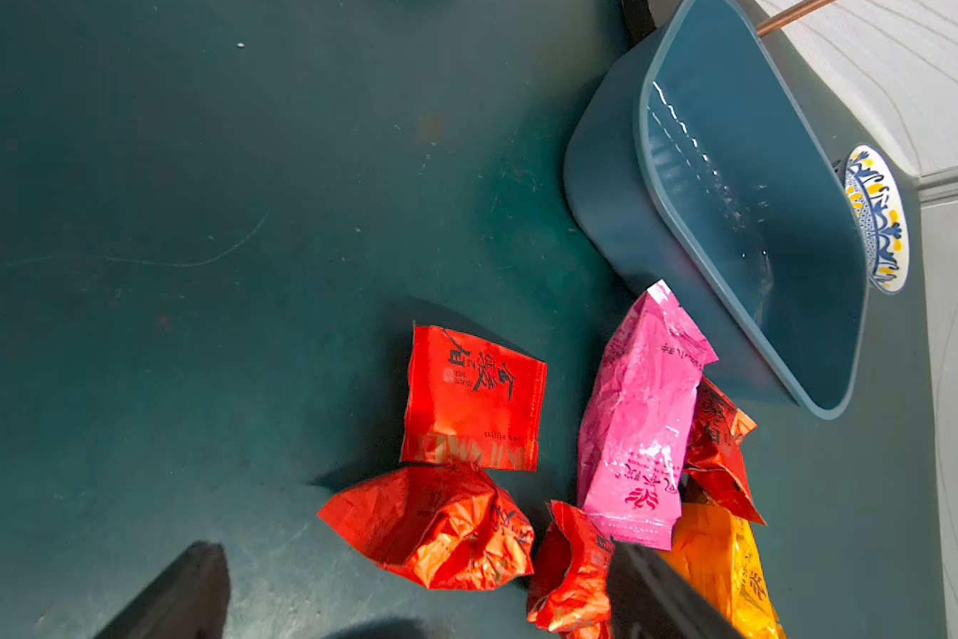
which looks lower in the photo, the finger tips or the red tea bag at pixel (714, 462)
The finger tips.
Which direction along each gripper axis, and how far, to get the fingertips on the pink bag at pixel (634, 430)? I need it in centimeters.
10.8 centimeters right, 7.5 centimeters down, 12.9 centimeters forward.
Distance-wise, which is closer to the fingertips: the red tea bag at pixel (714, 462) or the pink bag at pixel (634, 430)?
The pink bag.
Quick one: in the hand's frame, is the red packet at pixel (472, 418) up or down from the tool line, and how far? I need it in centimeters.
5.0 centimeters down.
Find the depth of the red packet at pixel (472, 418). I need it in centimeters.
21.4 centimeters.
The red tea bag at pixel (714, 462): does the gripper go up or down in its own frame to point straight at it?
Down.
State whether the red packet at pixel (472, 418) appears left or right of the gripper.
Right.
